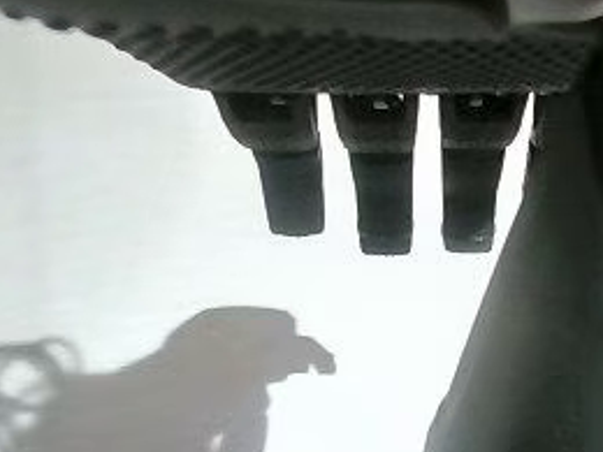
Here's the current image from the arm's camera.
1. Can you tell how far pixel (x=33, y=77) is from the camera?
68.4 cm, roughly.
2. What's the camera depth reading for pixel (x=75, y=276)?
Around 63.5 cm.
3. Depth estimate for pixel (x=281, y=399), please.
62.1 cm.
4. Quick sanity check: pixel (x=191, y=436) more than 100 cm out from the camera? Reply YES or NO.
NO
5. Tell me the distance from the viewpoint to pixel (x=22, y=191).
The depth is 65.1 cm.
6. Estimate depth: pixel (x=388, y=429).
I'd say 62.0 cm.
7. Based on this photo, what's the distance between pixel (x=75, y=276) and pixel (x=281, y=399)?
That's roughly 18.6 cm.
